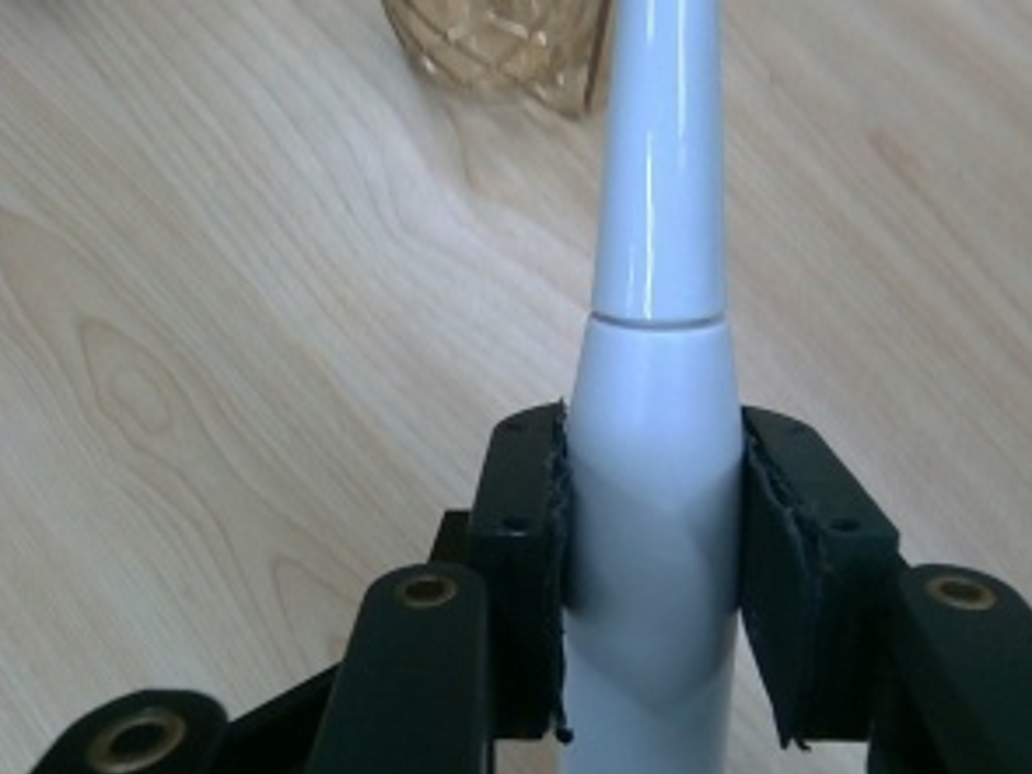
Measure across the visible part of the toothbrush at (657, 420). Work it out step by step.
Actual span ~ 2.1 cm
Endpoints: (568, 418), (739, 422)
Apparent span = sqrt((739 - 568)**2 + (422 - 418)**2) = 171 px
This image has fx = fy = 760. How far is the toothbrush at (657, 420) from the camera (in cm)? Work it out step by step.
Depth = focal length * actual span / apparent span = 760 * 2.1 / 171 = 9.3 cm
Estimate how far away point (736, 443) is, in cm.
9.4
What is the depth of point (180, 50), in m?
0.25
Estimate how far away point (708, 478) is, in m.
0.09
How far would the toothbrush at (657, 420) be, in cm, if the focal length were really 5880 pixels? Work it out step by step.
Depth = focal length * actual span / apparent span = 5880 * 2.1 / 171 = 72.2 cm
